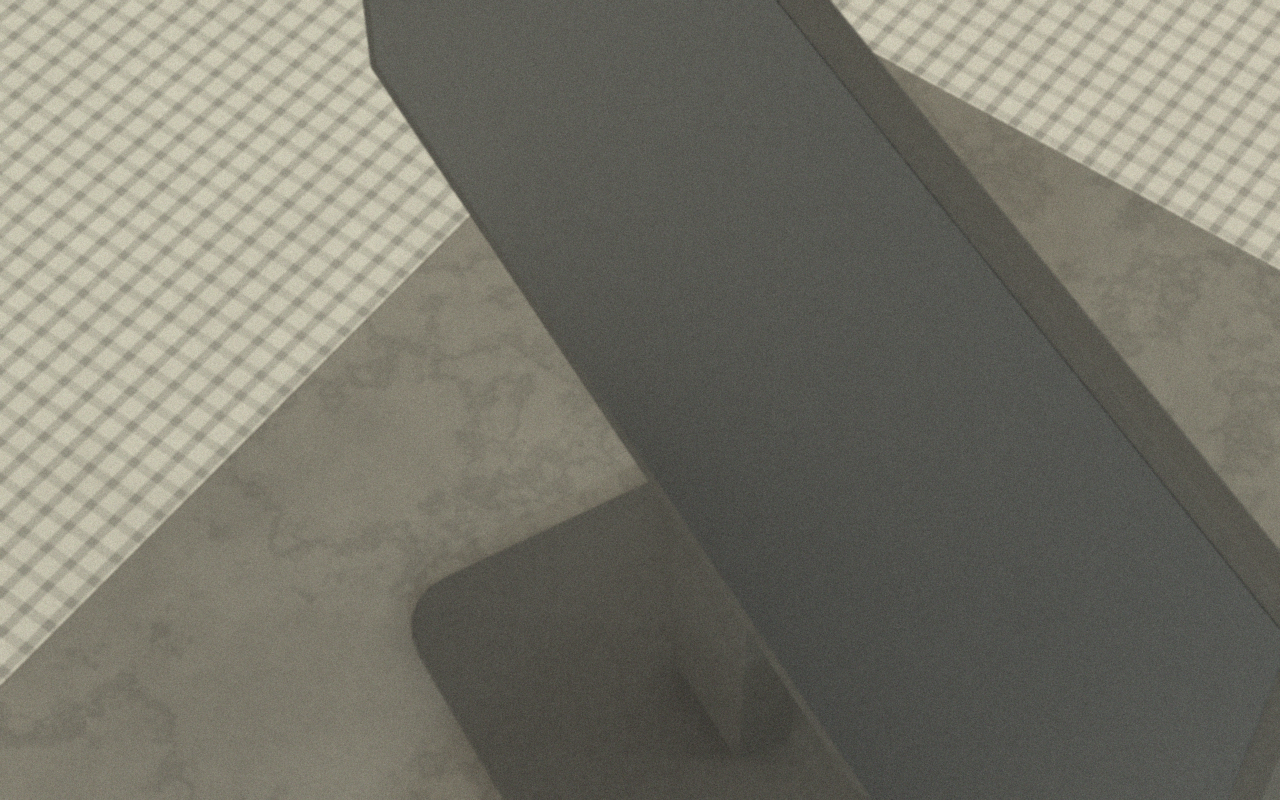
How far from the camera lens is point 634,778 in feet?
3.593

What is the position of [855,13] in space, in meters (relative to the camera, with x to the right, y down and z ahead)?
(0.176, -0.315, 2.202)

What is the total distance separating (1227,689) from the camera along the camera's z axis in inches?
25.24

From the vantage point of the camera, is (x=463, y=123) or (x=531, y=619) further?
(x=531, y=619)

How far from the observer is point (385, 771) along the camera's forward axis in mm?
1108

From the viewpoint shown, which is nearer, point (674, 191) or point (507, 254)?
point (674, 191)

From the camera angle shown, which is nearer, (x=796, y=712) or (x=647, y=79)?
(x=647, y=79)

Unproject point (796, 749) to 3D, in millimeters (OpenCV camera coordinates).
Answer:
(64, 143, 1103)

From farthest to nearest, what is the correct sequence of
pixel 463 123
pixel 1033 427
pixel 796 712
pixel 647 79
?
pixel 796 712 > pixel 463 123 > pixel 647 79 > pixel 1033 427

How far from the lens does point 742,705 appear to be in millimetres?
1062

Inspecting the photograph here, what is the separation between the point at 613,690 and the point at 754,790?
2.89 inches

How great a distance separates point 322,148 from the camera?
2.119 meters

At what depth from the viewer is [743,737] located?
3.561ft

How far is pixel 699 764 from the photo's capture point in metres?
1.099

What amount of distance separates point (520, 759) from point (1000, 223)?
49.9cm

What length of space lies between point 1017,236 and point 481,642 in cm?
51.9

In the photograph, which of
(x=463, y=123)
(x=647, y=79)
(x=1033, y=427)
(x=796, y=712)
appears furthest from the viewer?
(x=796, y=712)

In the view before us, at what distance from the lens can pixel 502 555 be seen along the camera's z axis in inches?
45.51

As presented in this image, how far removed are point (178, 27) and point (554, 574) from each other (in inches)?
45.63

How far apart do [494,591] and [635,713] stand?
84 mm

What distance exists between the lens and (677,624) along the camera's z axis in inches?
43.22

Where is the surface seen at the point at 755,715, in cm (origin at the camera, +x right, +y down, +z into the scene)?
(4.6, 12.6, 107.5)

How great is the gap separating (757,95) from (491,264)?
1.692 feet
